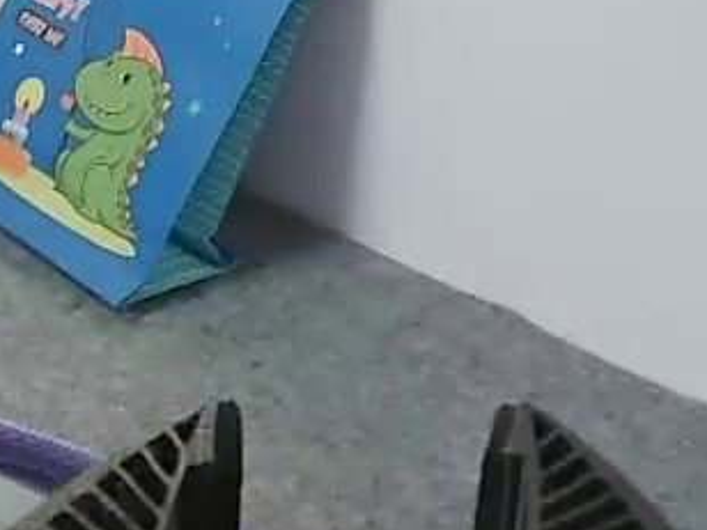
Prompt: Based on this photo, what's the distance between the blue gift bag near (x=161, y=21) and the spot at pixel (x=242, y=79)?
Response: The blue gift bag near (x=161, y=21) and the spot at pixel (x=242, y=79) are 7.3 centimeters apart.

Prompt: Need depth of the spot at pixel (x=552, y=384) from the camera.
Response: The depth at the spot at pixel (x=552, y=384) is 49.5 centimeters.

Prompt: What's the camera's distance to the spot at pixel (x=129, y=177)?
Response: Judging by eye, the spot at pixel (x=129, y=177) is 53.0 centimeters from the camera.

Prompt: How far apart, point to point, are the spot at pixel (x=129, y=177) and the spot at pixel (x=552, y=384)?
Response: The distance separating the spot at pixel (x=129, y=177) and the spot at pixel (x=552, y=384) is roughly 23.5 centimeters.

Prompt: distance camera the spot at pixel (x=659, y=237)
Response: The image puts the spot at pixel (x=659, y=237) at a depth of 48.2 centimeters.

